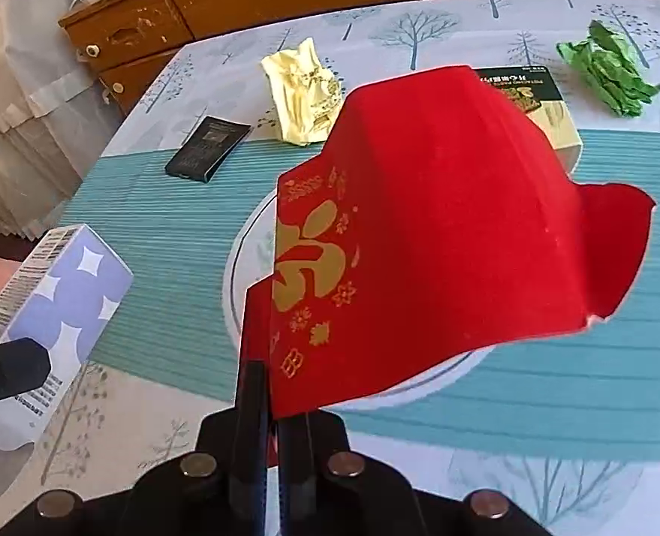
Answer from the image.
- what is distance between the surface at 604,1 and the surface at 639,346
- Approximately 40.7cm.
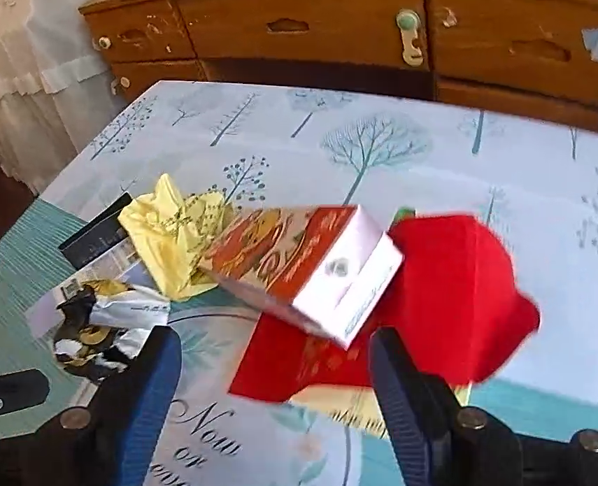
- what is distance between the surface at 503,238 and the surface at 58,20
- Approximately 121.1cm.
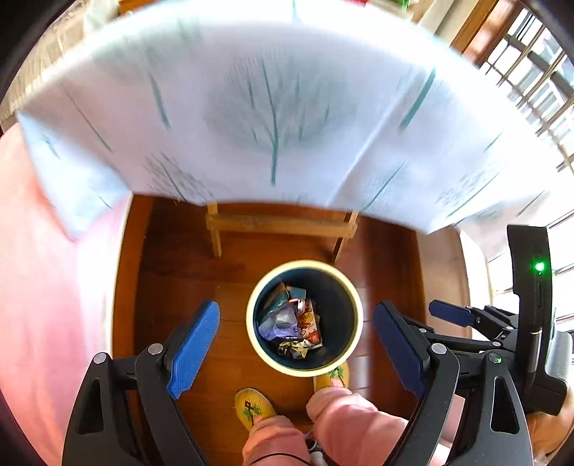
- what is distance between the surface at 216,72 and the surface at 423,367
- Approximately 17.4cm.
